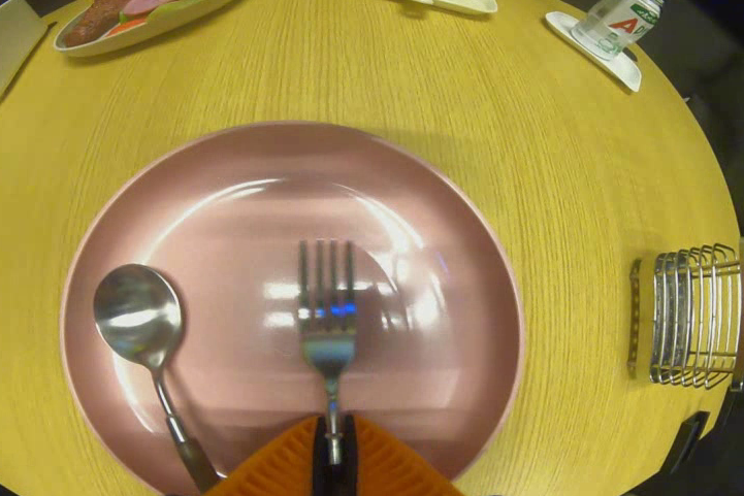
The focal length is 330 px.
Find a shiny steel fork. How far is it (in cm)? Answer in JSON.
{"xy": [325, 313], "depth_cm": 14.1}
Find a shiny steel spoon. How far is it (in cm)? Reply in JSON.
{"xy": [137, 305], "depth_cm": 12.8}
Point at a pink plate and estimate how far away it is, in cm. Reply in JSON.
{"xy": [275, 185], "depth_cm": 14.5}
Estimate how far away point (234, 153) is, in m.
0.135
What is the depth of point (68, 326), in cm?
10.6
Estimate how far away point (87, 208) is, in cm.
14.7
